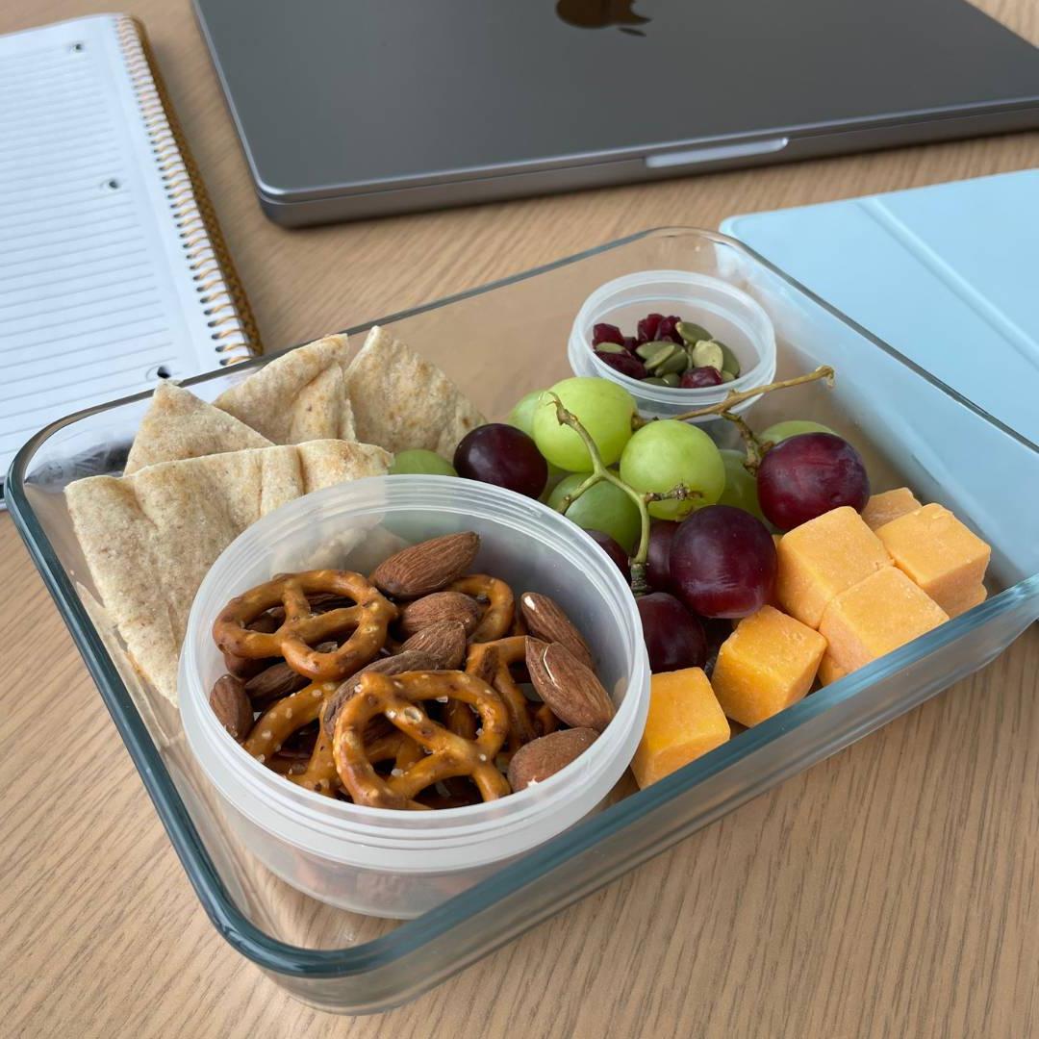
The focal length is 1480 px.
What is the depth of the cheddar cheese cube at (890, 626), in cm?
29.8
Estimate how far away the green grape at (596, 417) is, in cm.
34.0
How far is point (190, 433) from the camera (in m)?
0.322
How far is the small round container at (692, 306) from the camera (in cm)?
38.5
